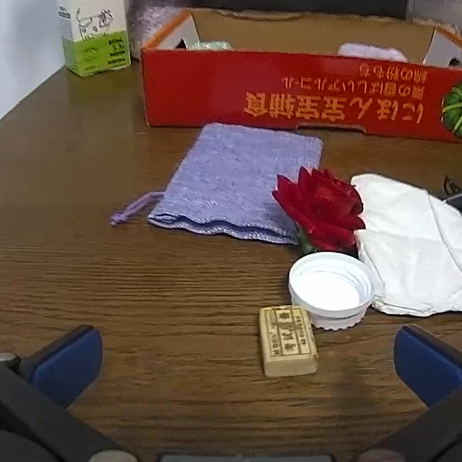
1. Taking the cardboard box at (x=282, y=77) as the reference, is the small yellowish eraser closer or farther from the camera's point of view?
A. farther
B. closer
B
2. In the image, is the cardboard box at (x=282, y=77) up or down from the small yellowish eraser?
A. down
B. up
B
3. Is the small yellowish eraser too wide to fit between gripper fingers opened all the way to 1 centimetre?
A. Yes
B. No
A
